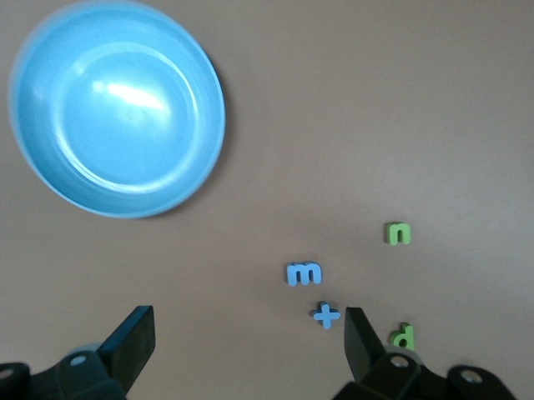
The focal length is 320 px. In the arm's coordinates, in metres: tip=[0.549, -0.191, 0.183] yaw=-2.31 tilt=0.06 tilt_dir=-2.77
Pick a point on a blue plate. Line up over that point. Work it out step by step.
Blue plate: pixel (118, 103)
Where the gripper would land: (251, 240)
Gap right in the image ≈ -0.129 m
Gap up in the image ≈ 0.146 m
Image right, in the arm's axes = (cos(yaw), sin(yaw)) = (cos(-2.31), sin(-2.31)) = (-0.674, -0.739)
Image up, in the arm's axes = (-sin(yaw), cos(yaw)) = (0.739, -0.674)
Move = gap right × image right + gap up × image up = -0.129 × (-0.674, -0.739) + 0.146 × (0.739, -0.674) = (0.195, -0.003) m
Goal = tip + move = (0.549, -0.191) + (0.195, -0.003) = (0.744, -0.194) m
Distance to move = √(0.195² + (-0.003)²) = 0.195 m
Lined up before the move (within 0.02 m)? 0.195 ≥ 0.02, so no
